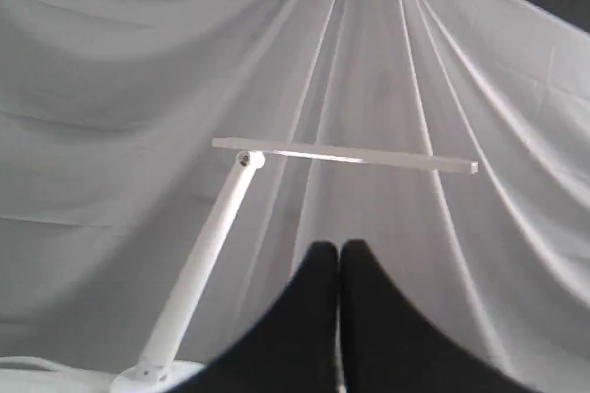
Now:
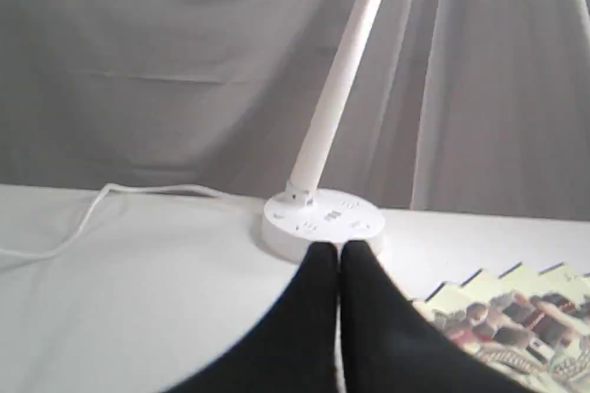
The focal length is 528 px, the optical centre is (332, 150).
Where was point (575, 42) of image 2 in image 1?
[430, 206]
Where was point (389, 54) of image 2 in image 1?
[263, 206]
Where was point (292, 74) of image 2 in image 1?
[162, 221]
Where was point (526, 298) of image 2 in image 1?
out of view
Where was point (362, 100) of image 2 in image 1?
[233, 250]
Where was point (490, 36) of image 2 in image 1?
[357, 195]
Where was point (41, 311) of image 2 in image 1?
out of view
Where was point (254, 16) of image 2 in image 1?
[128, 161]
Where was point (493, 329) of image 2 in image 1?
out of view
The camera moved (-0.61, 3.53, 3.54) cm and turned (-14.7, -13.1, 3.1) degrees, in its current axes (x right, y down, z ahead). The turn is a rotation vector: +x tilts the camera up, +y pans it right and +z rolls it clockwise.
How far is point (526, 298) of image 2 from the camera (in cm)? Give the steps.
Match in image 1: out of view, so can't triangulate
Estimated depth ≈ 54.0 cm
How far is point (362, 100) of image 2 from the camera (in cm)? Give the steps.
Match in image 1: (233, 250)
Lens distortion: small
Corrected for the turn = (233, 250) rotated by (14.7, 13.1, -3.1) degrees = (358, 114)
Shift in y = 114 - 100 = 14 px
Pixels from centre = 114 - 150 = -36 px
Depth = (focal length × move down - pixels from centre × move ahead) / shift = (528 × 3.53 - (-36) × 3.54) / 14 = (1863.84 - (-127.44)) / 14 = 1991.28 / 14 = 142.2 cm
